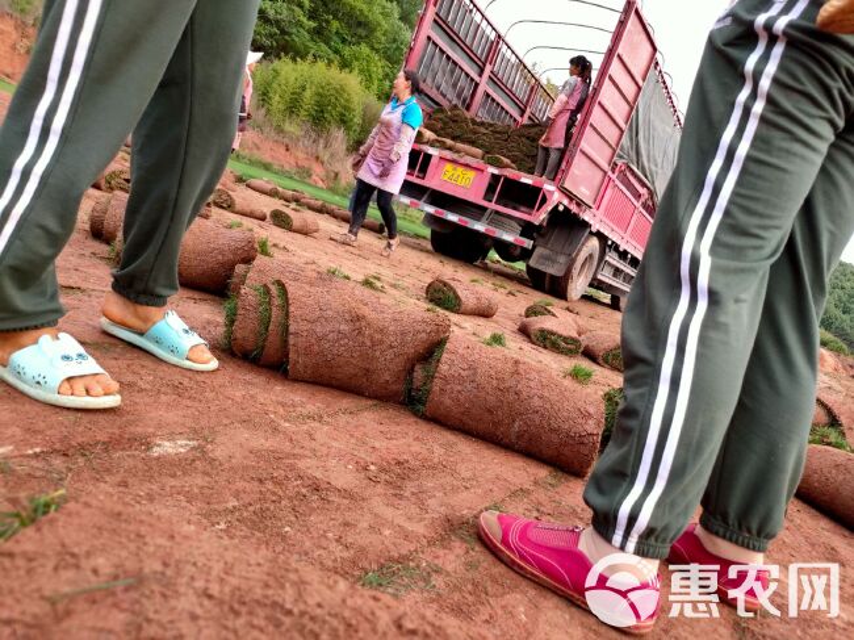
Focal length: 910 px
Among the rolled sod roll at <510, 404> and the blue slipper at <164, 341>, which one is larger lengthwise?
rolled sod roll

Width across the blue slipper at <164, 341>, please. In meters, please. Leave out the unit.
0.09

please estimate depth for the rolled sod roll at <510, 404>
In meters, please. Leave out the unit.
1.81

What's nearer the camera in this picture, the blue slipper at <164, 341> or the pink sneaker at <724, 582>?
pink sneaker

